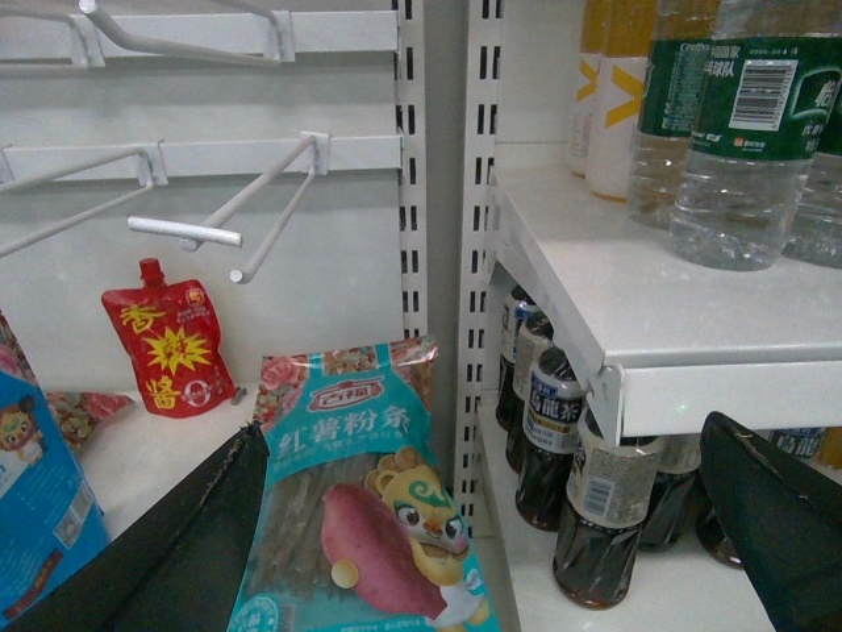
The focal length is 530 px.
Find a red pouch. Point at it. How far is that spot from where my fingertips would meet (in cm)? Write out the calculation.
Where the fingertips would meet: at (480, 449), depth ≈ 10.0 cm
Red pouch: at (170, 344), depth ≈ 53.5 cm
Forward = object depth − fingertip depth = 53.5 − 10.0 = 43.5 cm
Right of the fingertips ≈ -27.7 cm
Down from the fingertips ≈ -0.8 cm
Total distance = √(forward² + right² + down²) = √(43.5² + (-27.7)² + (-0.8)²) = 51.6 cm
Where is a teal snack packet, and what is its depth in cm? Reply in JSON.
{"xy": [370, 500], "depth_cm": 40.4}
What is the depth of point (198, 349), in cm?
55.0
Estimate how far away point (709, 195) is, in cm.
29.4
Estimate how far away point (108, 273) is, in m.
0.544
